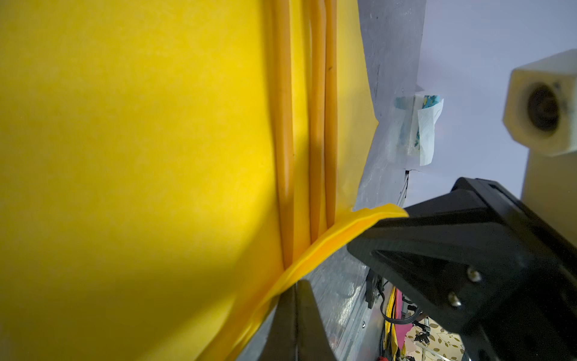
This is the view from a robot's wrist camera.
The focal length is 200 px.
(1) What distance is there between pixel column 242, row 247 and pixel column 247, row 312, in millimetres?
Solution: approx. 29 mm
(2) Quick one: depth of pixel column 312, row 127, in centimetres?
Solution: approx. 10.8 cm
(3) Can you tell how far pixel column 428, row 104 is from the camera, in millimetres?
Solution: approx. 470 mm
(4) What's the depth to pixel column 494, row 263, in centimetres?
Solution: approx. 9.3 cm
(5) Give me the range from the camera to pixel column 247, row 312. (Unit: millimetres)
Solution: approx. 88 mm
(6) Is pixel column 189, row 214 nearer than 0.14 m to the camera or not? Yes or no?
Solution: yes
